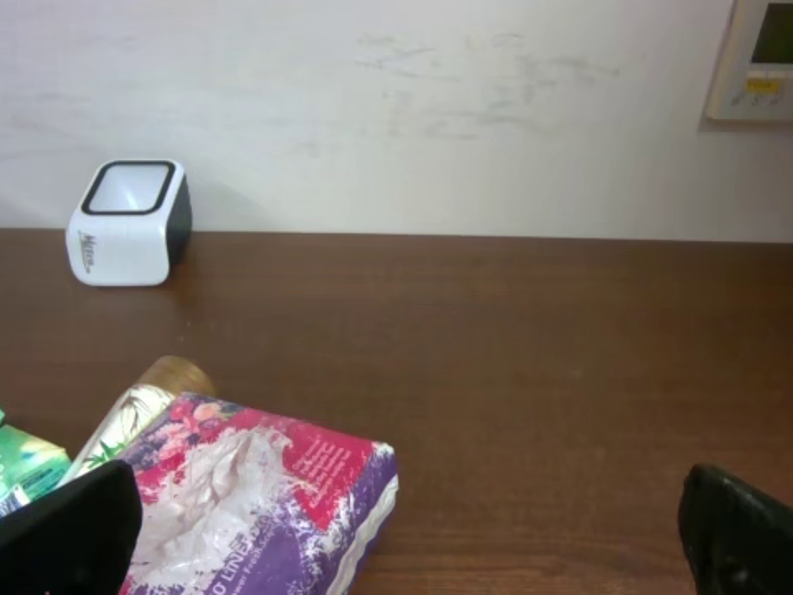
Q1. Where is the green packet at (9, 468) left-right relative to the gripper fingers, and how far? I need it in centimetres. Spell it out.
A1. twenty centimetres to the left

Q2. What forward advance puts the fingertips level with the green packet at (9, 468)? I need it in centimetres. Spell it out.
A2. fourteen centimetres

